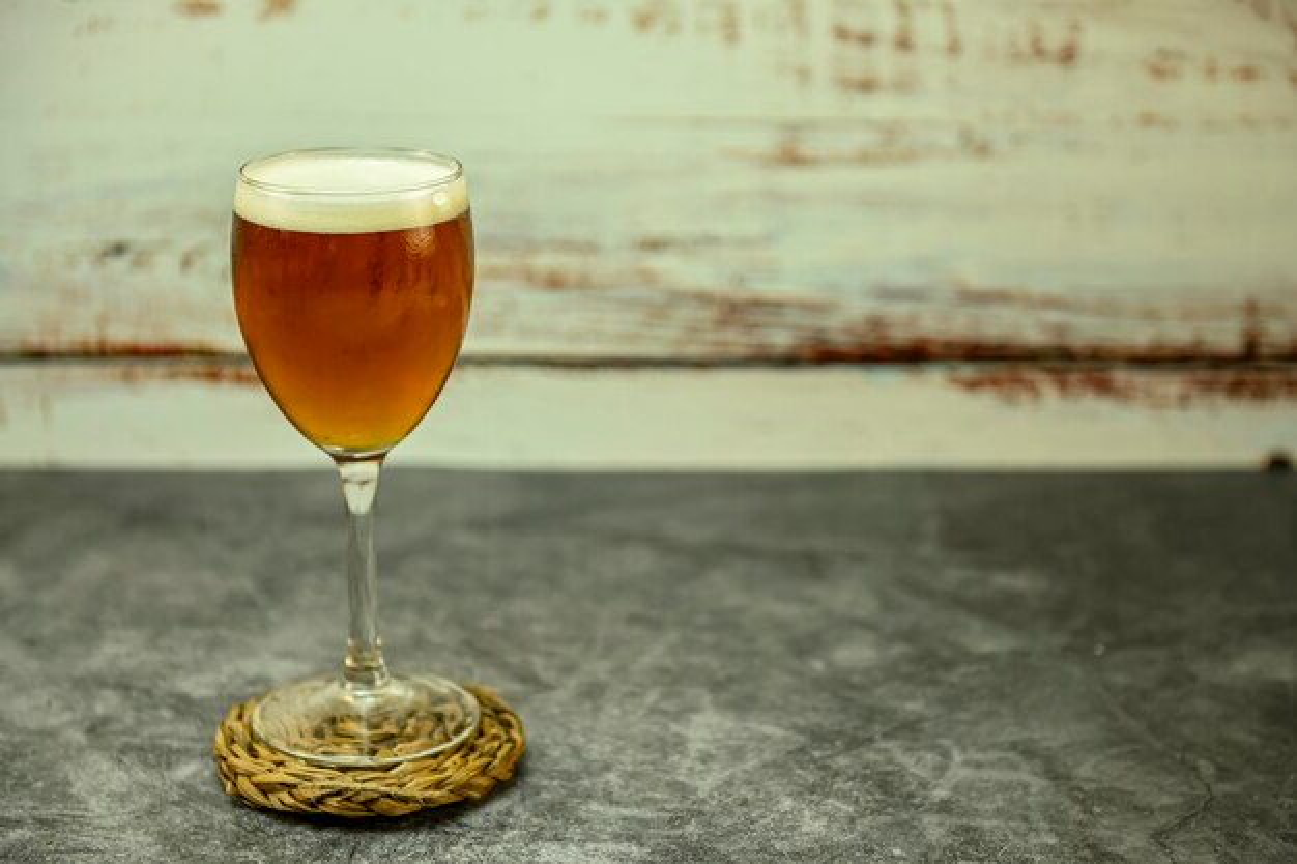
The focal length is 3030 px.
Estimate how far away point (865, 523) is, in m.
1.177
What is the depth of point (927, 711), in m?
0.978
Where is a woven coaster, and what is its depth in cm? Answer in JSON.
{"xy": [369, 786], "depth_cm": 89.7}
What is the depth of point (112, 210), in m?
1.229
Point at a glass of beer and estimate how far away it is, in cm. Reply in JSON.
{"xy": [355, 394], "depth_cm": 88.6}
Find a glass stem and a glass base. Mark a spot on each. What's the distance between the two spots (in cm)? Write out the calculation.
Glass stem: at (361, 574), depth: about 93.3 cm
Glass base: at (365, 720), depth: about 93.5 cm
Gap in the image plane: about 4.5 cm
Depth gap = 93.5 - 93.3 = 0.2 cm
Straight-line distance = sqrt(gap in the image plane^2 + depth gap^2) = sqrt(4.5^2 + 0.2^2) = 4.5 cm
